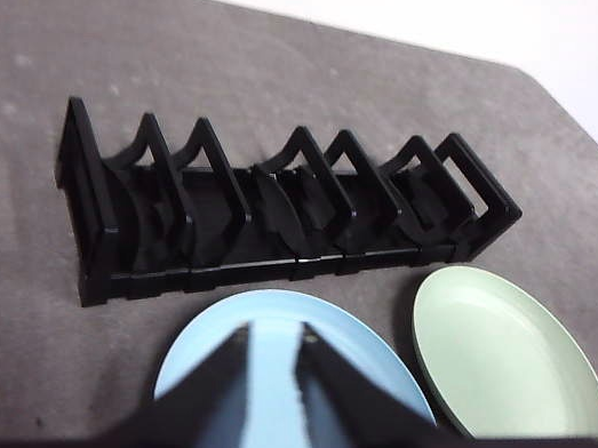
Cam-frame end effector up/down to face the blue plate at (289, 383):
down
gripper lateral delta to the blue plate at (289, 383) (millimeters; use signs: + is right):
+10
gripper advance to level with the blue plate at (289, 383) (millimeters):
193
